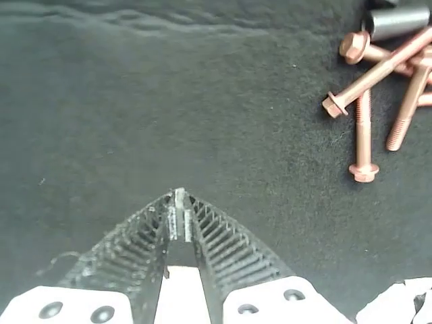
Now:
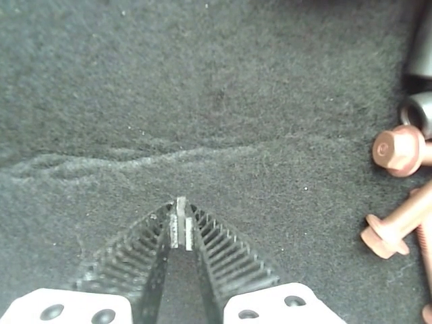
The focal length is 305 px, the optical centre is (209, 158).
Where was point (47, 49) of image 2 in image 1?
out of view
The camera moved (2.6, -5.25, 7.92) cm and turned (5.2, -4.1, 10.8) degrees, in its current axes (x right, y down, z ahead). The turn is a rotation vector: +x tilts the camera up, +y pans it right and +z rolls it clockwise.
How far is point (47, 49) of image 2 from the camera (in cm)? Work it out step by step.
Match in image 1: out of view, so can't triangulate
Depth by eye ≈ 12.2 cm
